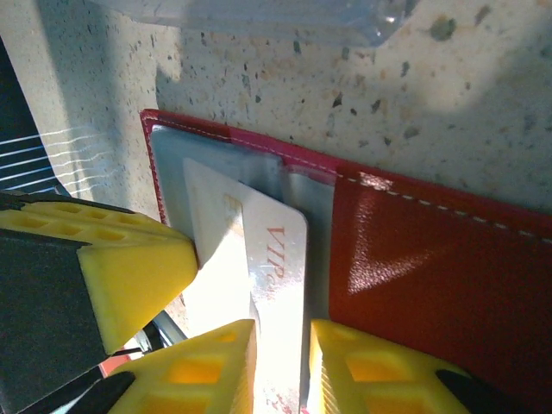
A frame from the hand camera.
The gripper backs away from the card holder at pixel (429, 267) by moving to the left.
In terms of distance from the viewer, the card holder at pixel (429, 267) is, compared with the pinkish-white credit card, closer.
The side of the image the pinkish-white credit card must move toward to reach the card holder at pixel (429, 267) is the right.
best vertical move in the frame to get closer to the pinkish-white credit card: up
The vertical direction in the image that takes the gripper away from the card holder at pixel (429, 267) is down.
